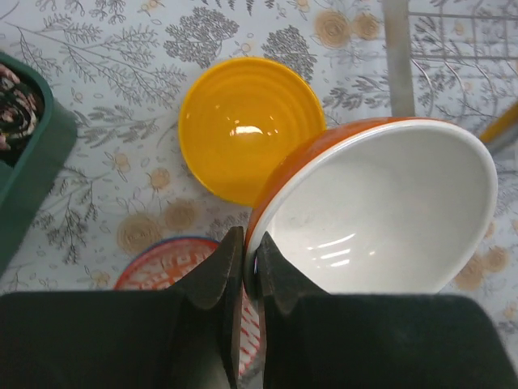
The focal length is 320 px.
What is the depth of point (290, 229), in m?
0.178
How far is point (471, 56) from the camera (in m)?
0.369
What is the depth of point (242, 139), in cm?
29.8
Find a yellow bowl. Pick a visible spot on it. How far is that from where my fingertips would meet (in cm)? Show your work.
Where the fingertips would meet: pixel (249, 236), depth ≈ 14.9 cm
Yellow bowl: pixel (248, 111), depth ≈ 29.3 cm
Forward = object depth - fingertip depth = 29.3 - 14.9 = 14.4 cm
Right of the fingertips ≈ -0.2 cm
Down from the fingertips ≈ -9.7 cm
Distance = √(forward² + right² + down²) = √(14.4² + (-0.2)² + (-9.7)²) = 17.4 cm
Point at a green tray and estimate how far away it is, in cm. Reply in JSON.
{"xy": [26, 182], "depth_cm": 21.9}
